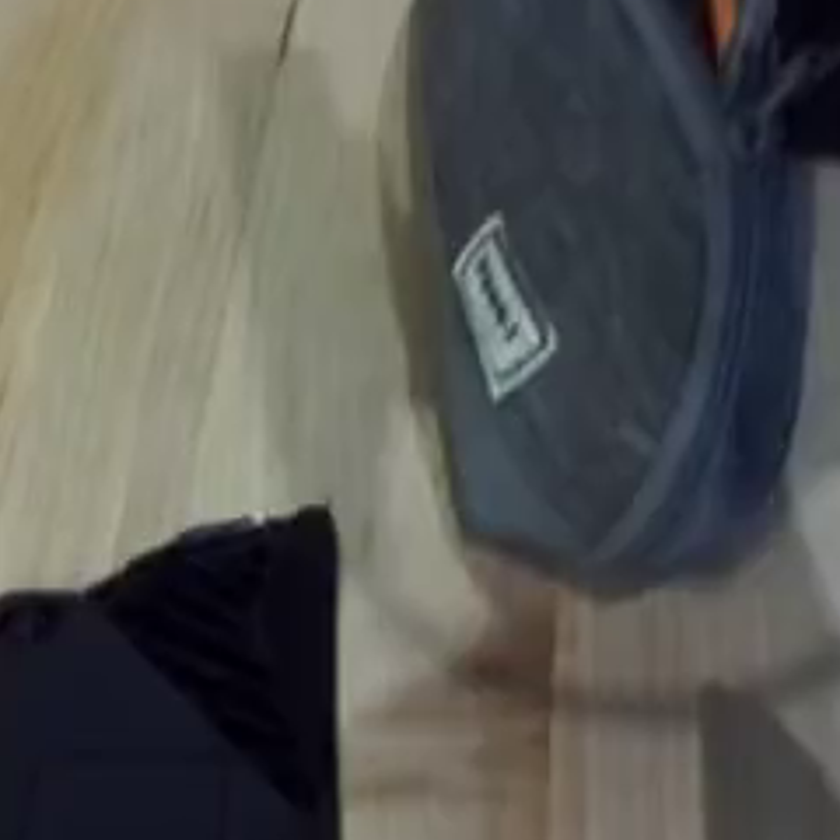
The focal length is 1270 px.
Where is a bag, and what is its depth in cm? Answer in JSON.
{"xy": [614, 201], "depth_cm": 26.3}
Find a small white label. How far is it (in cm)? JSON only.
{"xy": [512, 334], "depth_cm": 28.6}
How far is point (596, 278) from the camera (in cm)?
26.8
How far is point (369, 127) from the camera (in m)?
0.368
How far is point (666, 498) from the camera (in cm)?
26.0
